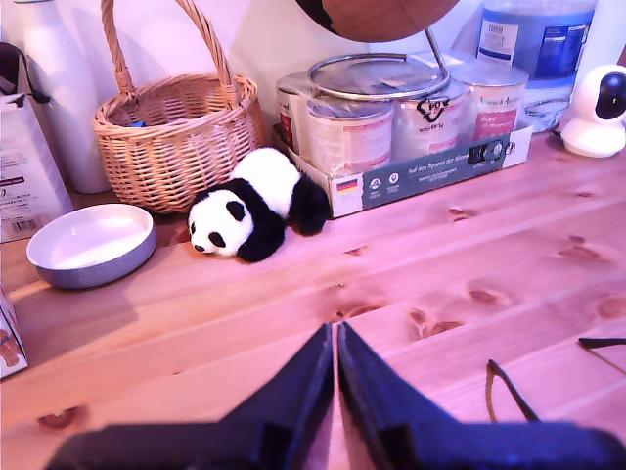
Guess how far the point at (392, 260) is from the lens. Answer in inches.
18.4 in

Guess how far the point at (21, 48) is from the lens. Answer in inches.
20.2 in

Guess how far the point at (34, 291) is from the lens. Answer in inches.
17.8 in

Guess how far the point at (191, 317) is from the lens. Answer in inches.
16.2 in

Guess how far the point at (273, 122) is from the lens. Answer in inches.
28.4 in

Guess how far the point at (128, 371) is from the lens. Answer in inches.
14.2 in

